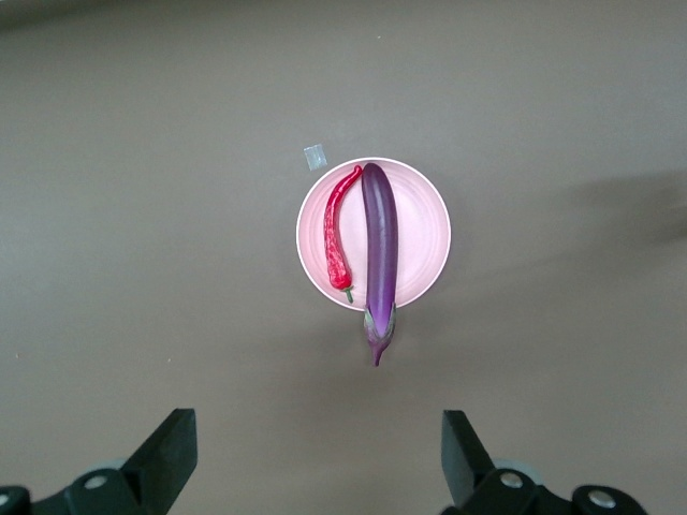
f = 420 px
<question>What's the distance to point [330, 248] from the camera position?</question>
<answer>It's about 531 millimetres away.</answer>
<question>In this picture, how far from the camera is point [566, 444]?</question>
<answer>It's about 566 millimetres away.</answer>
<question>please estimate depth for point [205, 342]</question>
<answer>It's about 580 millimetres away.</answer>
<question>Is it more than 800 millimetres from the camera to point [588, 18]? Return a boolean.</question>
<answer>False</answer>
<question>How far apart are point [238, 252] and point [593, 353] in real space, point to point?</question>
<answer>About 498 millimetres.</answer>
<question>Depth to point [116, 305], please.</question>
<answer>Looks like 582 millimetres.</answer>
